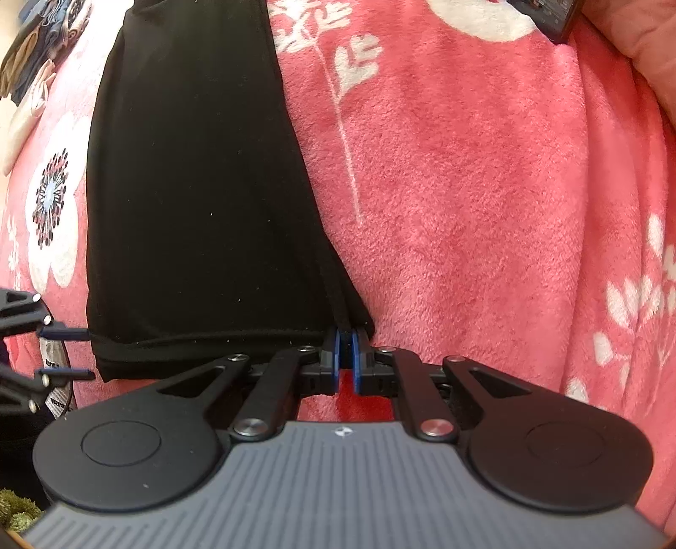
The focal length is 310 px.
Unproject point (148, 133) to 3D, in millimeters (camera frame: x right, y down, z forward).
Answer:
(-155, -105, 201)

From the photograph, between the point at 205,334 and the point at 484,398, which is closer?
the point at 484,398

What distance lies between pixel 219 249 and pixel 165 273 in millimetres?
50

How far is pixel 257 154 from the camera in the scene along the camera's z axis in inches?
6.82

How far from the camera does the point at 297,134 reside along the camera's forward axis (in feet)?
0.580

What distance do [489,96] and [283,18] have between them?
17.2 centimetres

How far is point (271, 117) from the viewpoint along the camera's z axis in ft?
0.562

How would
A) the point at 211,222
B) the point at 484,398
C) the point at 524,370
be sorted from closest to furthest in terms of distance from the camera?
the point at 484,398, the point at 524,370, the point at 211,222

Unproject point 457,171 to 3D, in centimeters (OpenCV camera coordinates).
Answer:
(6.1, -4.9, 15.4)

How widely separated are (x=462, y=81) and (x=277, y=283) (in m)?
0.164

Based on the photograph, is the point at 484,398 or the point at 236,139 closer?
the point at 484,398

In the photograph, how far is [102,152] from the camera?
0.210 meters

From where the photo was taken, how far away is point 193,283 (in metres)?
0.184

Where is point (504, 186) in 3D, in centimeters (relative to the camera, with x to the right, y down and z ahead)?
(8.5, -4.1, 14.6)

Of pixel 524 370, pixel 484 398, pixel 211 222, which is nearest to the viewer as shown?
pixel 484 398

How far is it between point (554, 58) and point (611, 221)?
0.114m

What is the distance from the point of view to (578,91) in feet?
0.427

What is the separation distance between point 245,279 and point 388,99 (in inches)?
5.30

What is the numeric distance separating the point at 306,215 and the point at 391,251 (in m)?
0.048

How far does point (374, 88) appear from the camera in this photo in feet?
0.553

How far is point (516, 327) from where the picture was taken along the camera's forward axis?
14.6 cm

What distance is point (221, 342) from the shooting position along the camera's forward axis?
17.8 cm

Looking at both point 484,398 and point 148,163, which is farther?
point 148,163
